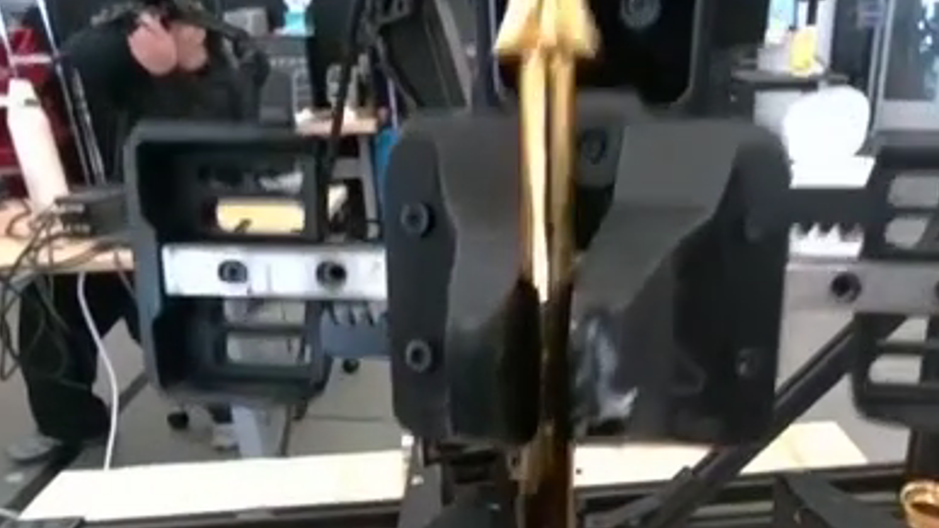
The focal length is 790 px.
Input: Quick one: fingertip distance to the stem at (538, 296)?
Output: 1.3 in
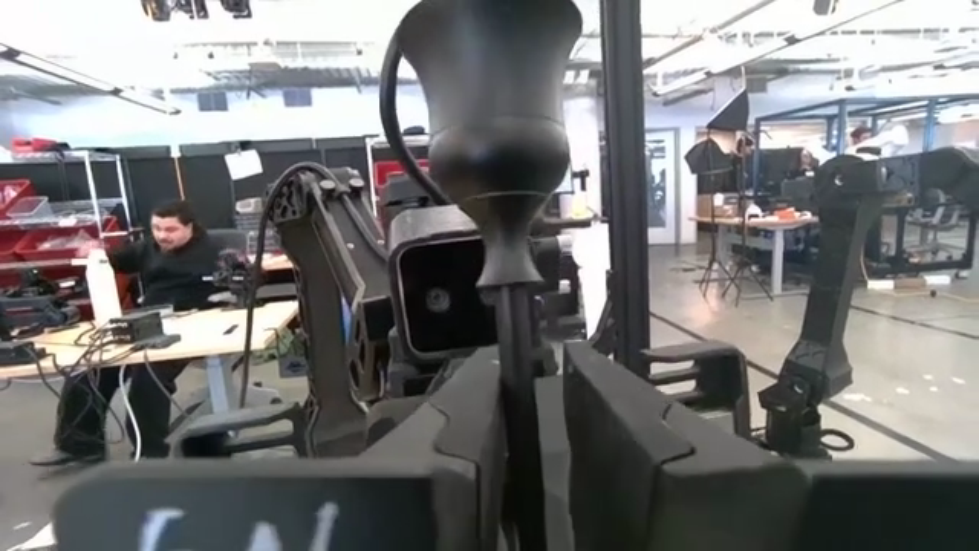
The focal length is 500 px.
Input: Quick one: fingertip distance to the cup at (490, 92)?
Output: 2.3 in
